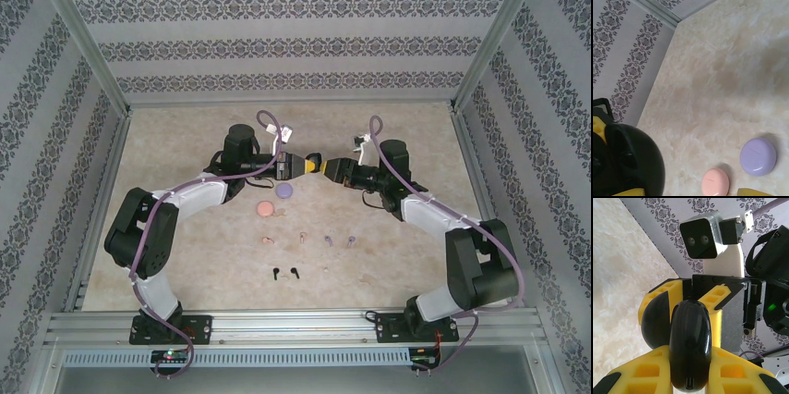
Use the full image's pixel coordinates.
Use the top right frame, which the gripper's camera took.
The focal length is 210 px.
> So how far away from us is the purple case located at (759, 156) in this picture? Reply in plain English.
That's 0.254 m.
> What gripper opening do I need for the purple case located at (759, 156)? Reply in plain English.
Looks like 0.047 m.
